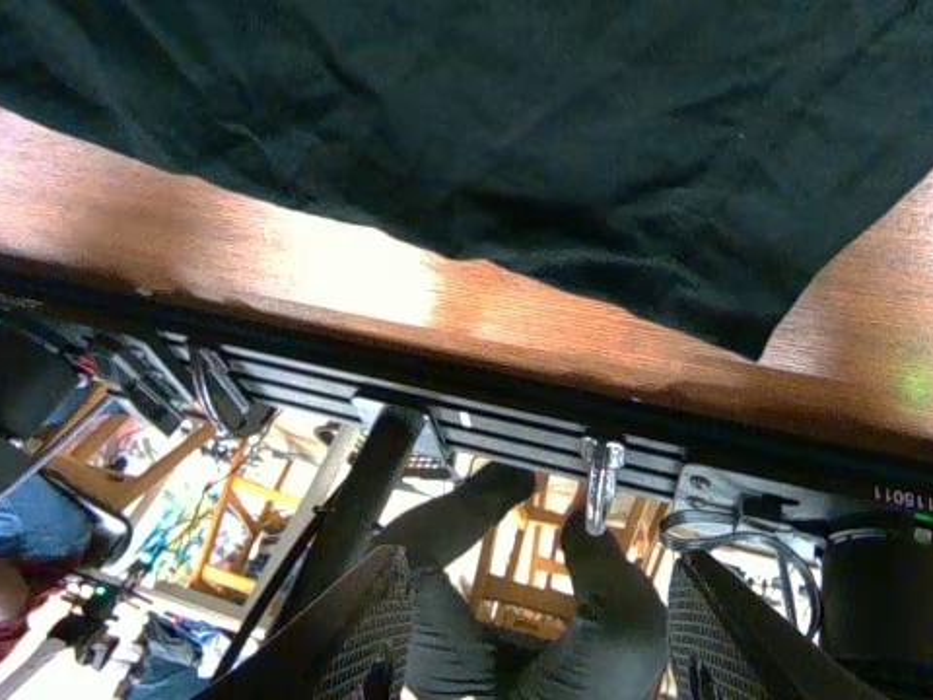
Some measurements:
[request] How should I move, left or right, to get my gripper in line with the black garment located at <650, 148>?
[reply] right
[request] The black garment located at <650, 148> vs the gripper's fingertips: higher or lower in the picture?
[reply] higher
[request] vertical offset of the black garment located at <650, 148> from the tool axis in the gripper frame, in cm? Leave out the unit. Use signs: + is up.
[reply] 4.6
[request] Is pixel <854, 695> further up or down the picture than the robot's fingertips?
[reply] down
